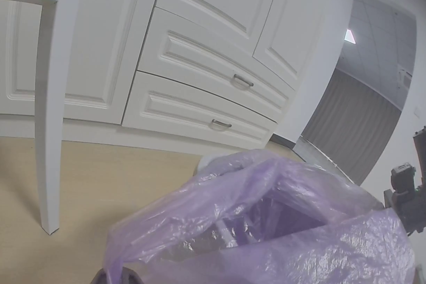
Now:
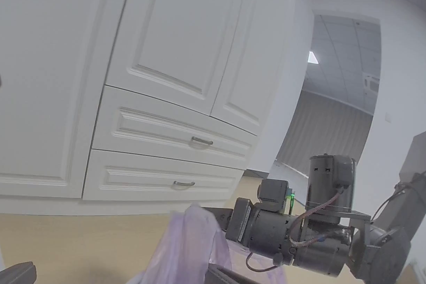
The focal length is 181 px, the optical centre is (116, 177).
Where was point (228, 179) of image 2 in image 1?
[263, 130]
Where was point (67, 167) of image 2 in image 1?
[110, 88]
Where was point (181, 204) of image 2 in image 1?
[216, 147]
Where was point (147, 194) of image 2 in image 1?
[185, 129]
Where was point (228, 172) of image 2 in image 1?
[263, 121]
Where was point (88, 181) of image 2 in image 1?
[129, 106]
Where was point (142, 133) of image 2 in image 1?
[187, 61]
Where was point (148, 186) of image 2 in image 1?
[187, 119]
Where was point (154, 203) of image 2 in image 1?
[190, 141]
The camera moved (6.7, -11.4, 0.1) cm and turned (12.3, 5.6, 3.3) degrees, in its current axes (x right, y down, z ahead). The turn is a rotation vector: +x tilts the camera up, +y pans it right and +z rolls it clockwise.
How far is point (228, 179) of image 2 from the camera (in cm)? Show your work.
Match in image 1: (263, 130)
Lens distortion: too large to triangulate
Estimated depth ≈ 80.0 cm
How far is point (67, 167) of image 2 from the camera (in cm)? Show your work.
Match in image 1: (110, 88)
Lens distortion: too large to triangulate
Estimated depth ≈ 52.7 cm
